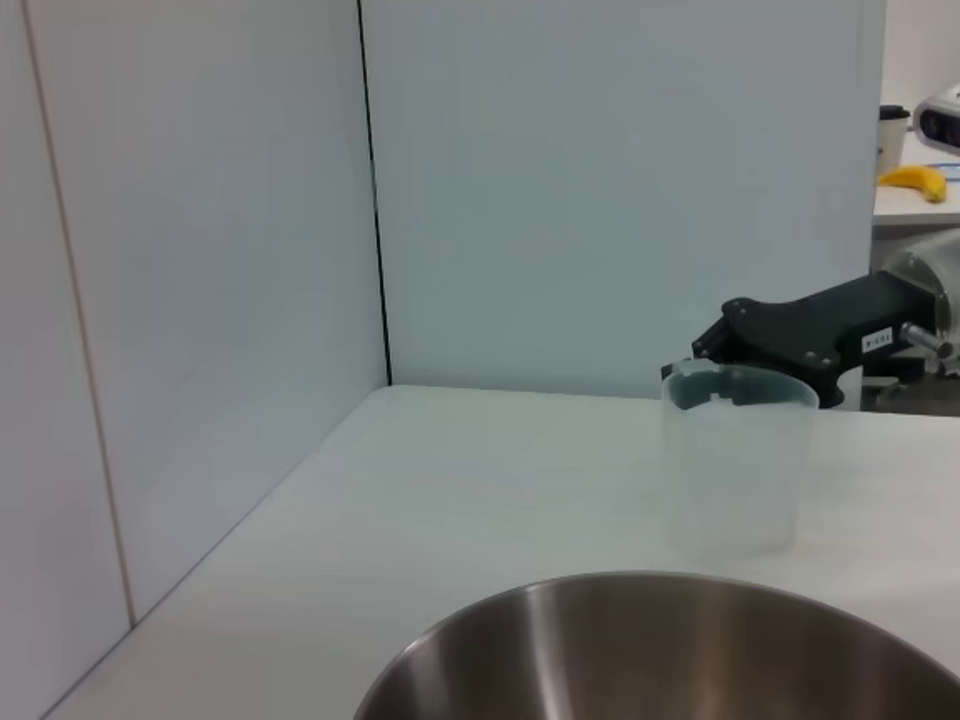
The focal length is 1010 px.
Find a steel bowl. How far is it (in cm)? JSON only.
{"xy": [617, 645], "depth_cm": 41.5}
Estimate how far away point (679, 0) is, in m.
0.73
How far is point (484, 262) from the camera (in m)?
0.85
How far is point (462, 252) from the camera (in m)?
0.86
